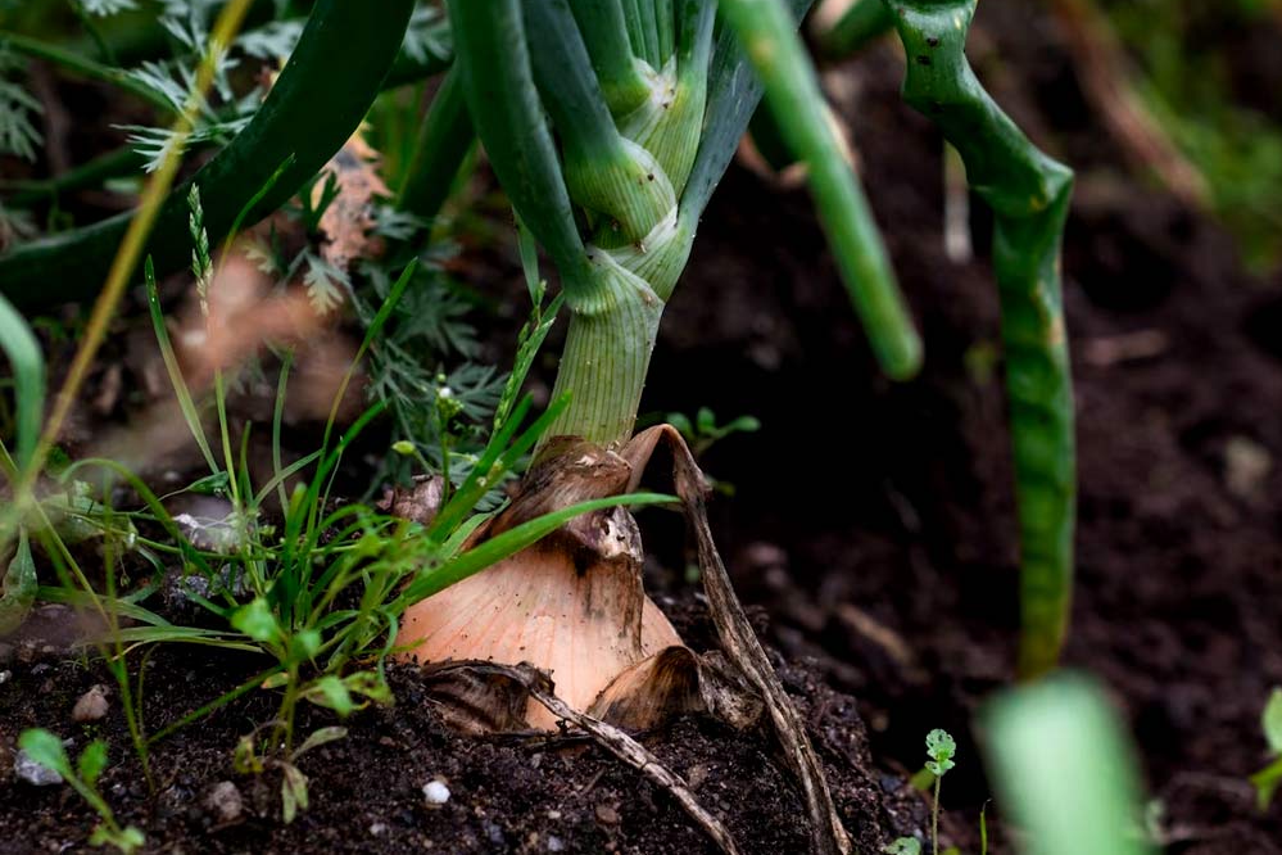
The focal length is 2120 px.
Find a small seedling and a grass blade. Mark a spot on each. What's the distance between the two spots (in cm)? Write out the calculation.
Small seedling: at (709, 428), depth: about 56.3 cm
Grass blade: at (513, 543), depth: about 46.5 cm
Offset in the image plane: about 4.7 cm
Depth offset = 56.3 - 46.5 = 9.8 cm
Straight-line distance = sqrt(offset in the image plane^2 + depth offset^2) = sqrt(4.7^2 + 9.8^2) = 10.9 cm
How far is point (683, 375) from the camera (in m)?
0.701
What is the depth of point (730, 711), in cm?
50.5
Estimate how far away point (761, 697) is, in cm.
50.5
